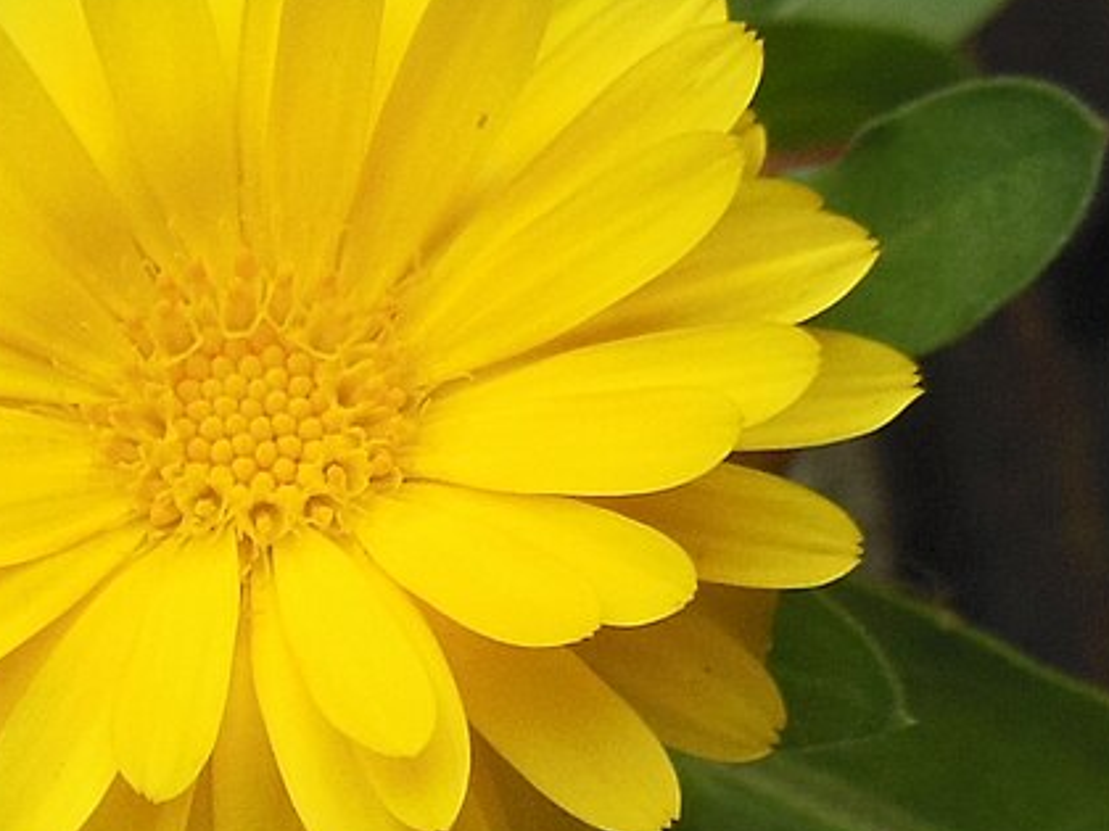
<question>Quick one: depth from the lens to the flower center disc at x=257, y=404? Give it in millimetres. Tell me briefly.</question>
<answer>The flower center disc at x=257, y=404 sits about 161 millimeters away.</answer>
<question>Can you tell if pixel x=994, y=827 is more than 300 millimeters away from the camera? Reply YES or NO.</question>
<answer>NO.</answer>
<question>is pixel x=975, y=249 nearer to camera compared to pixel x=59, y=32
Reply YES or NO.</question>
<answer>NO.</answer>
